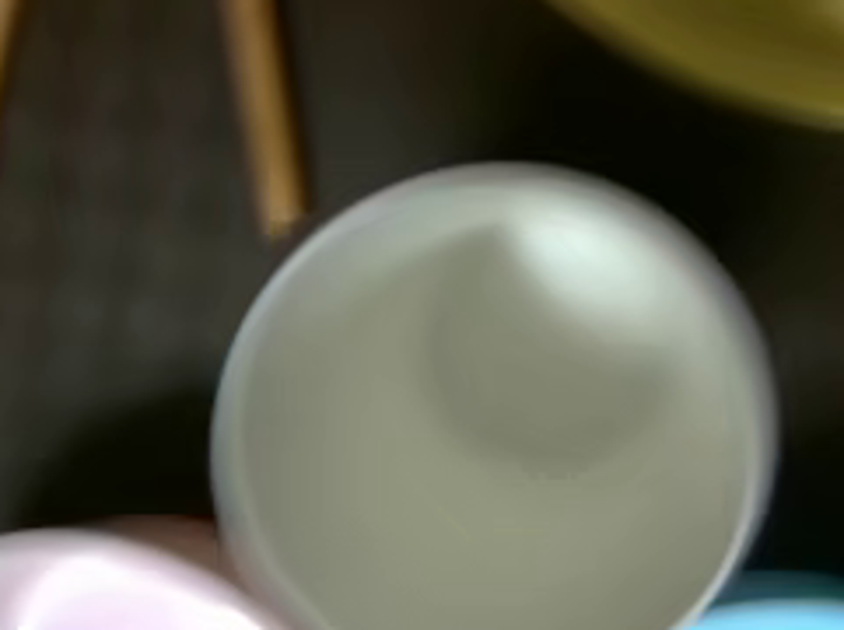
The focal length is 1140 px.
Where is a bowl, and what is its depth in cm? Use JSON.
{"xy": [499, 397], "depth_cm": 23.8}
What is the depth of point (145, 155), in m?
0.241
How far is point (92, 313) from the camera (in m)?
0.251
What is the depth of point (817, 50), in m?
0.214
